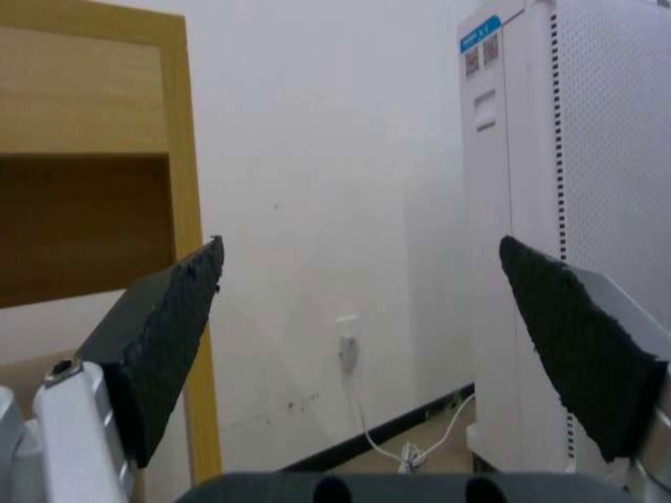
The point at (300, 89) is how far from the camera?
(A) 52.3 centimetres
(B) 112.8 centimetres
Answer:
B
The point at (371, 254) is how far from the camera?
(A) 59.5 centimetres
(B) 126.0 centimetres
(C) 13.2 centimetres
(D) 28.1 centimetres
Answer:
B
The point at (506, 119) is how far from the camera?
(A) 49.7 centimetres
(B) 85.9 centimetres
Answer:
B
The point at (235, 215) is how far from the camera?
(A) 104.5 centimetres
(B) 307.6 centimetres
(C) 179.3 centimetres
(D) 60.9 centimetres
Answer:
A
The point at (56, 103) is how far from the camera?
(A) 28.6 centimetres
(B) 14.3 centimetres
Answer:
A
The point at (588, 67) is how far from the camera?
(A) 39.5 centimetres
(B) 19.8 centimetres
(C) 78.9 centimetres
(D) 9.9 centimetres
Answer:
C
